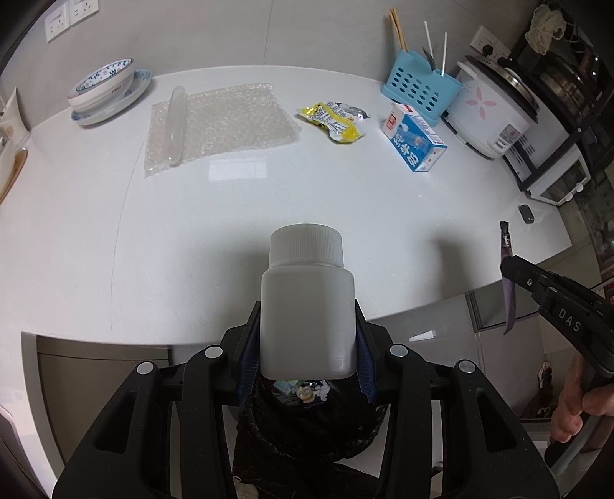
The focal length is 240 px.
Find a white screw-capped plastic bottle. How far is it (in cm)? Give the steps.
Location: (307, 299)
Edges: (261, 302), (355, 302)
Size in pixels = 355 − 261 = 94 px
True size ≈ 3.9 cm
Depth = focal length × true size / size in pixels = 240 × 3.9 / 94 = 10.0 cm
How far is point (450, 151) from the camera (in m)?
0.412
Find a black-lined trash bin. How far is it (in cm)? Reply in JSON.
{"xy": [307, 418], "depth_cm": 48.5}
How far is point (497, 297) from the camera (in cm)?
108.9
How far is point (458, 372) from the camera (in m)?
0.060
